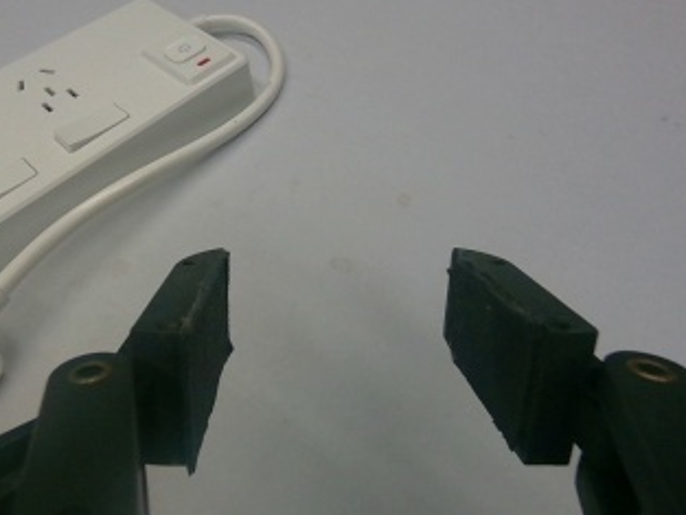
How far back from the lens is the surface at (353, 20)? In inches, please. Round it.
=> 11 inches
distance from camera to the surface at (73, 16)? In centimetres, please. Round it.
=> 28 centimetres
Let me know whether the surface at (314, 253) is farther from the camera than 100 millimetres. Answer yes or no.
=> Yes
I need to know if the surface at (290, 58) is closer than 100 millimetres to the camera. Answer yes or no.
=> No
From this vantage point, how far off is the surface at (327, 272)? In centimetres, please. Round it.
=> 19 centimetres
